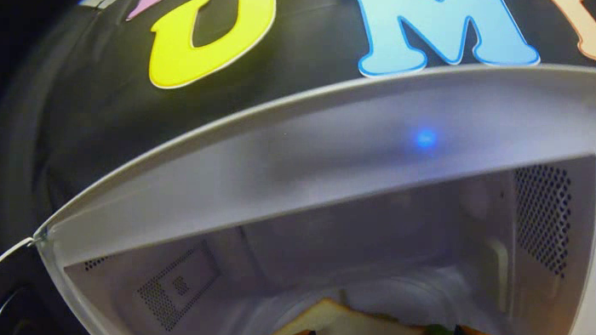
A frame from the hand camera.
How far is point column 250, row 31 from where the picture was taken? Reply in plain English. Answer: By my estimate, point column 250, row 31 is 45.0 centimeters from the camera.
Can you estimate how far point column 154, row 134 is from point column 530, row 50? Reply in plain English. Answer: Straight-line distance, point column 530, row 50 to point column 154, row 134: 74.1 centimeters.
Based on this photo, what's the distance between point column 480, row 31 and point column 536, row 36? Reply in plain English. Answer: The distance from point column 480, row 31 to point column 536, row 36 is 13.2 centimeters.
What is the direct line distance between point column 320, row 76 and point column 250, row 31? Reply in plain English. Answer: The estimated distance from point column 250, row 31 to point column 320, row 76 is 17.7 centimeters.
